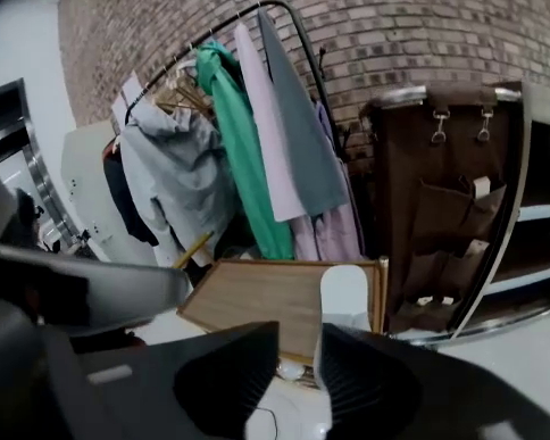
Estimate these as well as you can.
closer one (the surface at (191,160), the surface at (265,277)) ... the surface at (265,277)
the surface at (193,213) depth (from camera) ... 79.8 cm
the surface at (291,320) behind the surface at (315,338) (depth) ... 6.7 cm
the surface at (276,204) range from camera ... 44.5 cm
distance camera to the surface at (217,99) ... 40.6 cm
